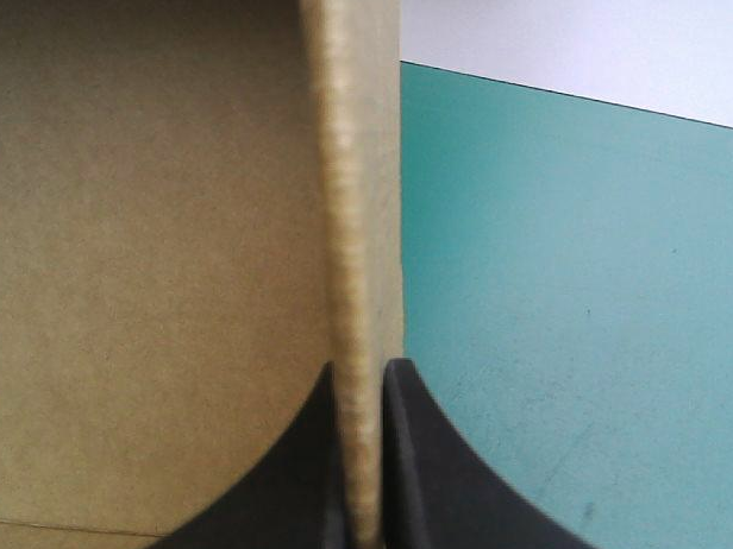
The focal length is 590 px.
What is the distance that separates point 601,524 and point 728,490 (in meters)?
0.09

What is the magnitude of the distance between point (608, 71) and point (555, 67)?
0.164 ft

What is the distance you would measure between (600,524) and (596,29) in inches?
18.24

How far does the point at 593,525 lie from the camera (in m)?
0.40

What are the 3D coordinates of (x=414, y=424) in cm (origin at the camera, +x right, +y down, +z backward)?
(0.7, 2.3, -9.3)

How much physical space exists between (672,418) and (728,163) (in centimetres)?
23.4

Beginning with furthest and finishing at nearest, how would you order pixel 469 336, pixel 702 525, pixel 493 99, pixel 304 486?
pixel 493 99
pixel 469 336
pixel 702 525
pixel 304 486

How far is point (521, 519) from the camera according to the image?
69 mm

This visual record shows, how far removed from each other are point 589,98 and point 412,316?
0.28 m

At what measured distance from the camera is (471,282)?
0.50 m

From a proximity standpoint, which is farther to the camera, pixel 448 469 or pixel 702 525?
pixel 702 525

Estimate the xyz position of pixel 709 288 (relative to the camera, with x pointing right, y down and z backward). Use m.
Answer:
(0.265, 0.010, -0.461)

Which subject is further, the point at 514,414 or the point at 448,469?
the point at 514,414

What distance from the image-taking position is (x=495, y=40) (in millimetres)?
612

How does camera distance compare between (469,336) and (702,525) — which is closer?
(702,525)

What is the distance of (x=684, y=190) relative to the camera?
502 mm

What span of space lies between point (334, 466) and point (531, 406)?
0.39 m

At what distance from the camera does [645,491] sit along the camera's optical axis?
0.41 m

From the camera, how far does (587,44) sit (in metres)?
0.59

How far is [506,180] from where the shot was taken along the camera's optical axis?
0.54 m

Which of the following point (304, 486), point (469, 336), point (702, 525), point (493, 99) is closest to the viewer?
point (304, 486)

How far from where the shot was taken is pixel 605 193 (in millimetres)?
515

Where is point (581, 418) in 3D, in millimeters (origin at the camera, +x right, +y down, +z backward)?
(155, 104, -435)
